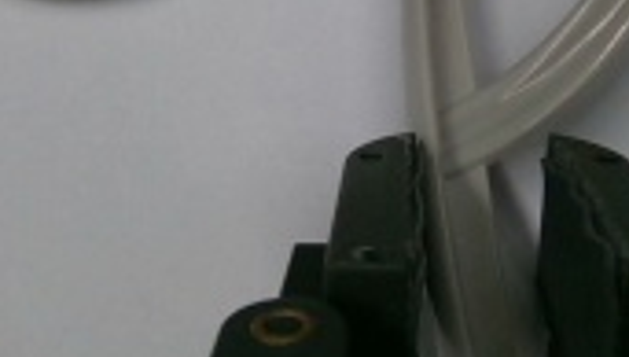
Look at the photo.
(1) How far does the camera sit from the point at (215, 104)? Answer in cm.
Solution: Around 13.3 centimetres
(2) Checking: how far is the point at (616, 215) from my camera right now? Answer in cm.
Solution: Around 7.5 centimetres
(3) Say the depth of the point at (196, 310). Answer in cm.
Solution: Around 12.3 centimetres
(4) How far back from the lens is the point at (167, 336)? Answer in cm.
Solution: Around 12.3 centimetres
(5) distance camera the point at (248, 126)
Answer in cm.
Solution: Around 13.1 centimetres
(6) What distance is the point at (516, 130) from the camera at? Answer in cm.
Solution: Around 9.5 centimetres
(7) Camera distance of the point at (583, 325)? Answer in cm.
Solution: Around 7.7 centimetres
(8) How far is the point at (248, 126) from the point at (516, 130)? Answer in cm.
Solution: Around 5.0 centimetres
